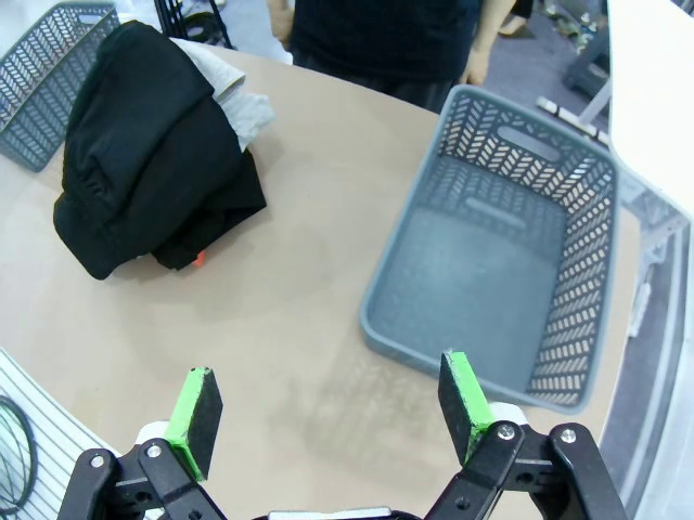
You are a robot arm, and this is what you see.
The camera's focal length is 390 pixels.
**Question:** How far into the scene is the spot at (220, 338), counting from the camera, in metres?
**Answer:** 0.43 m.

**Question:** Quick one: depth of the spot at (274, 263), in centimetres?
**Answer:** 46 cm.

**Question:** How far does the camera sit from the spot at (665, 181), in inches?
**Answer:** 21 in.

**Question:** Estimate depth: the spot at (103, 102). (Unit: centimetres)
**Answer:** 32 cm.

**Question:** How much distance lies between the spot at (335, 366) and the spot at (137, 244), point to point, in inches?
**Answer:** 10 in.

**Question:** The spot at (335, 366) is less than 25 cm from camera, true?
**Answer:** No.

